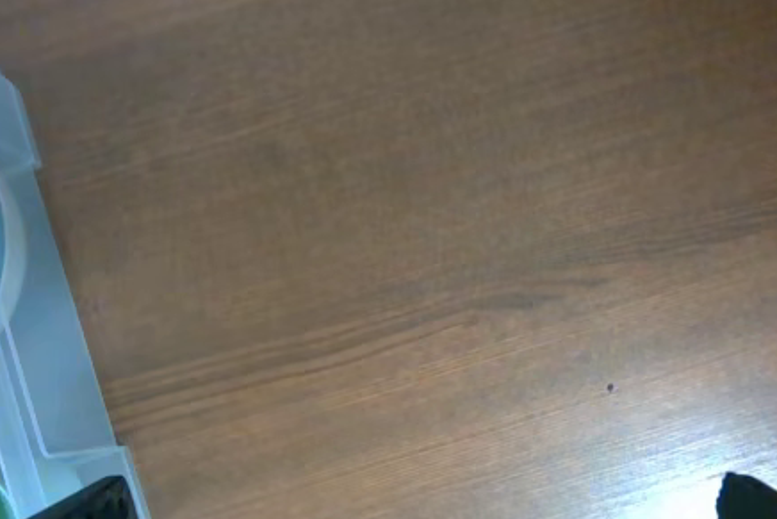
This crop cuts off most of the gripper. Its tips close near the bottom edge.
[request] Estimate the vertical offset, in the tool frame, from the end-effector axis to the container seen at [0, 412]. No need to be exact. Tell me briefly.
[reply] Go 87 millimetres down.
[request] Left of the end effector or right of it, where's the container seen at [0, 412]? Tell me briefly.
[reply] left
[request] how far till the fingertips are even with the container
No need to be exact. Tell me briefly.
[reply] 146 millimetres forward.
